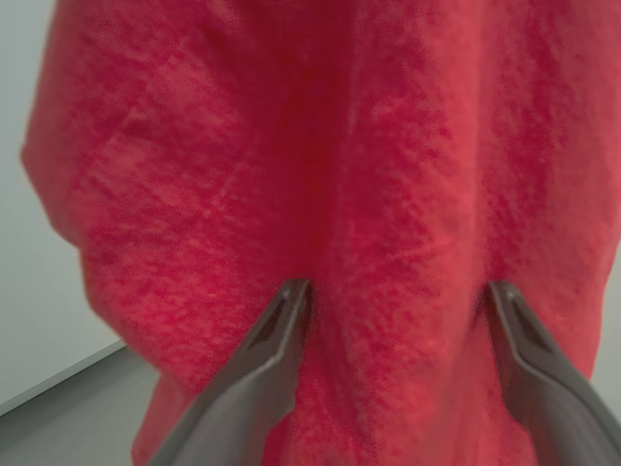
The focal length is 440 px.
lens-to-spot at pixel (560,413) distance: 64 mm
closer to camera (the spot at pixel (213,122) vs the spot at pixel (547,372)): the spot at pixel (547,372)
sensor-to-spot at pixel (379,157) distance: 93 mm
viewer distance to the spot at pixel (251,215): 118 mm
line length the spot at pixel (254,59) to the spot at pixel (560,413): 99 mm
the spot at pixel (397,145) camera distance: 91 mm
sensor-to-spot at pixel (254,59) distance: 110 mm
